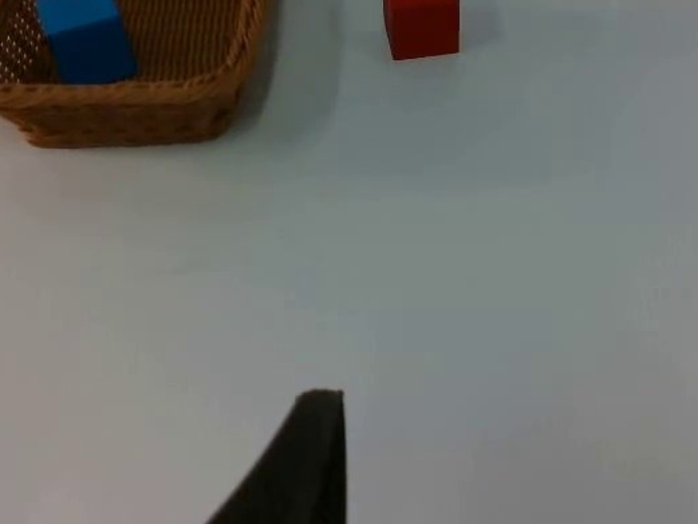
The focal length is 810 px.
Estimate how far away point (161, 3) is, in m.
0.649
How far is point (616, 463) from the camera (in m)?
0.400
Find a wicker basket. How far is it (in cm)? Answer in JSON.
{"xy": [194, 31], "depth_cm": 62.4}
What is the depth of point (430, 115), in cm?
56.8
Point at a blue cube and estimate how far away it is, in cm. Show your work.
Location: (81, 20)
Edge pixels: (51, 49), (122, 23)
Size in the image = sqrt((122 - 51)^2 + (49 - 23)^2) = 76 px
Physical size: about 4.9 cm
Depth = focal length * physical size / size in the image = 810 * 4.9 / 76 = 52.2 cm
